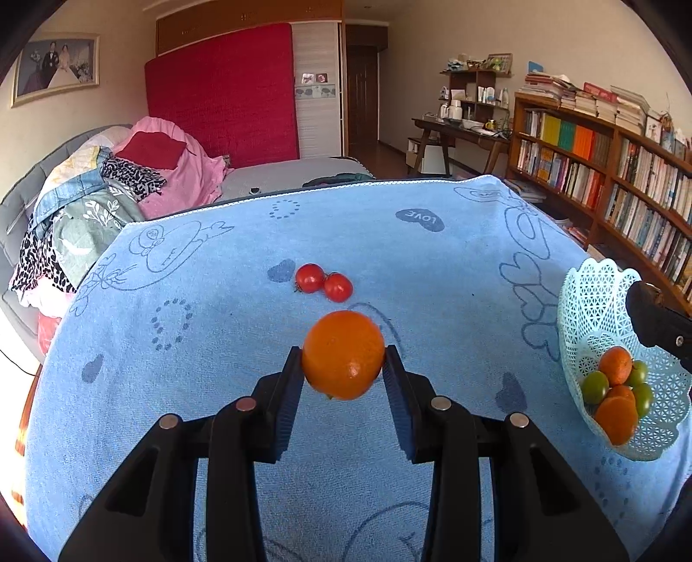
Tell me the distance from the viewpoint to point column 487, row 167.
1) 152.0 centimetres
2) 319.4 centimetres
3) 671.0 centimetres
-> 1
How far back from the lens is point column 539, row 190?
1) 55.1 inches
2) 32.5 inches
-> 1
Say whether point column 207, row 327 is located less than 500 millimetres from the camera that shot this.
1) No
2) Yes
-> 2
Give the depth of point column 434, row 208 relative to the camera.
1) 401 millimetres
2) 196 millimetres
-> 1
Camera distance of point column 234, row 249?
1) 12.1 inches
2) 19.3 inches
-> 1
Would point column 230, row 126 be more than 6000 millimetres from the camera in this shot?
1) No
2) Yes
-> 1
